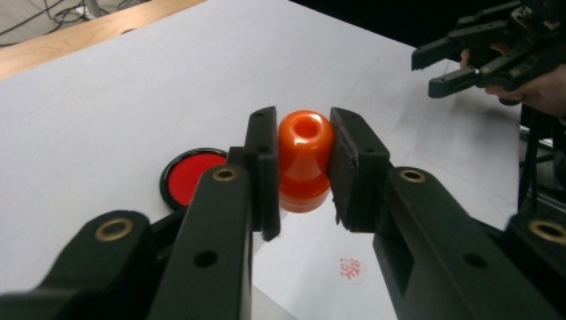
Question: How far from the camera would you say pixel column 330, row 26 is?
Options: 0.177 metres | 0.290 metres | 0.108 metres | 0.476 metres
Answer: 0.476 metres

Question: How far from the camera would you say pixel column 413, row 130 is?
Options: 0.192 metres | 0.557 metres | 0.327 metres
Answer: 0.327 metres

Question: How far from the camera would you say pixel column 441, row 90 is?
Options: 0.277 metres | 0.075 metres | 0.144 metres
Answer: 0.277 metres

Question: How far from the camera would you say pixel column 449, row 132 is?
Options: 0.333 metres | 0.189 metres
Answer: 0.333 metres

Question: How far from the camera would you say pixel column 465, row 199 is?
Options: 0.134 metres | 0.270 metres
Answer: 0.270 metres

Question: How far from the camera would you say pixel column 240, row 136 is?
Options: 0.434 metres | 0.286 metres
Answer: 0.286 metres

